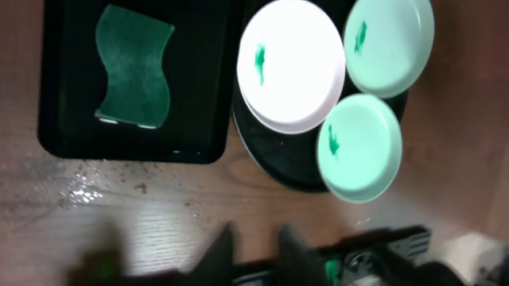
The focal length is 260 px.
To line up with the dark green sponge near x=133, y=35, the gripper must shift left.
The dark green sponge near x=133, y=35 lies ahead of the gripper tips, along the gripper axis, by 21.4 centimeters.
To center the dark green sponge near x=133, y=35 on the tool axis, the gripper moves 12.6 centimeters to the left and 5.6 centimeters up.
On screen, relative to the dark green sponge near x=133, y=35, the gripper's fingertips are lower.
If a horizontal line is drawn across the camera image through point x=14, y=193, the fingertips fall below it.
